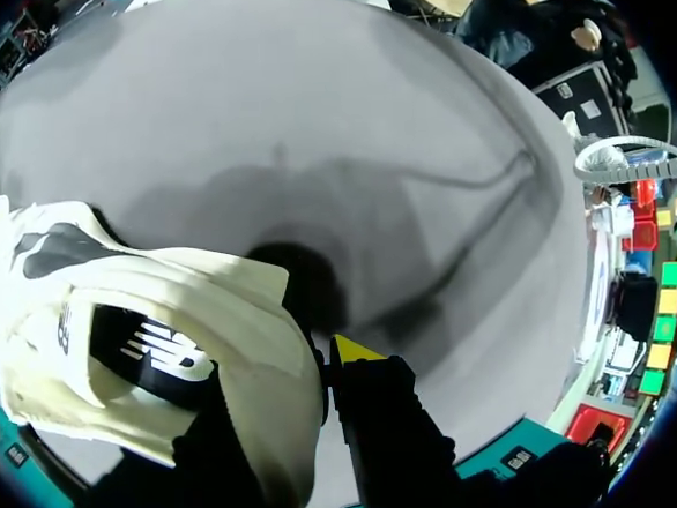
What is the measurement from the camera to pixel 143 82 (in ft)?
0.380

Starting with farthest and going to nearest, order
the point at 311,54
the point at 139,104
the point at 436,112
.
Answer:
the point at 436,112 > the point at 311,54 > the point at 139,104

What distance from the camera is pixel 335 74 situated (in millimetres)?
167

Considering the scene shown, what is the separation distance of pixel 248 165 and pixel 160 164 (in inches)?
2.64

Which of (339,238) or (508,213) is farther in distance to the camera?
(508,213)

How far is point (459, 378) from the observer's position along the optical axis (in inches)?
8.21

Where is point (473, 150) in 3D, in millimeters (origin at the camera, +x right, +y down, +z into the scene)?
(142, -106, 212)

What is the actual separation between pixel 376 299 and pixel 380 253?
1.34 inches

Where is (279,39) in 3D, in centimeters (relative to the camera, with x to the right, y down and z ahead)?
(-4.9, -19.1, 15.1)

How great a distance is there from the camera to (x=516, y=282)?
235 mm

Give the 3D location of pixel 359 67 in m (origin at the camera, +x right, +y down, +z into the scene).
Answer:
(0.022, -0.168, 0.173)

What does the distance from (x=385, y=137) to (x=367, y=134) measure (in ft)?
0.051

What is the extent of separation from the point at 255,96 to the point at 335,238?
0.406 ft

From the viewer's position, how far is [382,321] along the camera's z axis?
17.9 cm

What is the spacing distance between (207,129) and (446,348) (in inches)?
10.54

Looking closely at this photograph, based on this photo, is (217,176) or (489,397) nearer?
(217,176)

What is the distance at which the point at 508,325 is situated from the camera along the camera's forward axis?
233mm

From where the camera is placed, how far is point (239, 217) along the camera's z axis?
14.8 cm

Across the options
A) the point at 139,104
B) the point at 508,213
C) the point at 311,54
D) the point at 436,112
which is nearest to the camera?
the point at 139,104

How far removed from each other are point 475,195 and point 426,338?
0.143 meters

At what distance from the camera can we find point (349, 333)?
0.171m

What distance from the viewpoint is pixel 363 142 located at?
17.3cm
